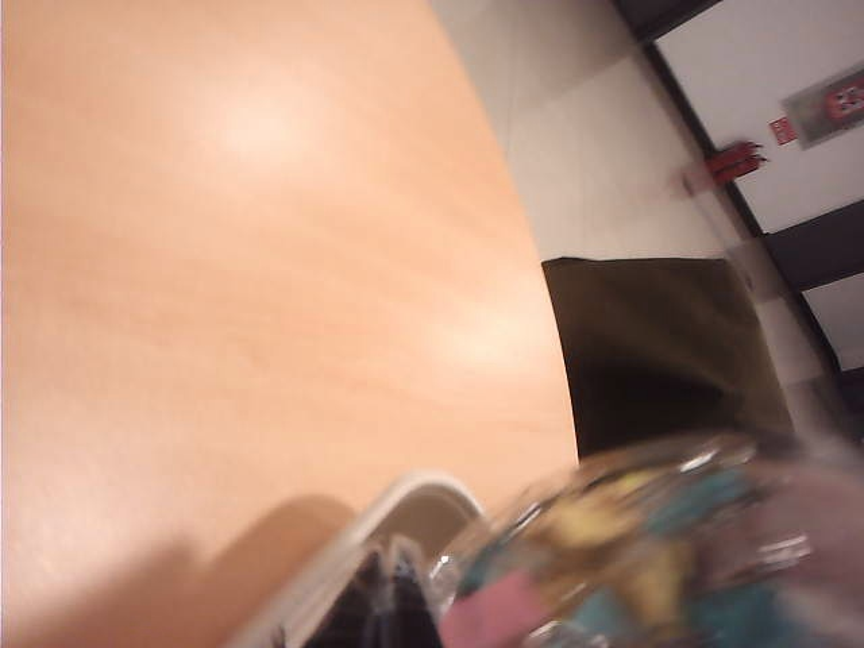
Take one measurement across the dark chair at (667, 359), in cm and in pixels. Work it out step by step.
Real size ≈ 20.6 cm
Edges: (664, 259), (670, 433)
Size in the image = √((670 - 664)² + (433 - 259)²) = 174 px
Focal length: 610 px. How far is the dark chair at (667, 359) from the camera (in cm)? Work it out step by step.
Depth = focal length × real size / size in the image = 610 × 20.6 / 174 = 72.2 cm
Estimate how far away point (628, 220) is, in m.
2.837
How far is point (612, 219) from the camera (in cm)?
266.4
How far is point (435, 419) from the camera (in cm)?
32.0
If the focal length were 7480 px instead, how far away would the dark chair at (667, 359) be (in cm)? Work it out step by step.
Depth = focal length × real size / size in the image = 7480 × 20.6 / 174 = 885.6 cm
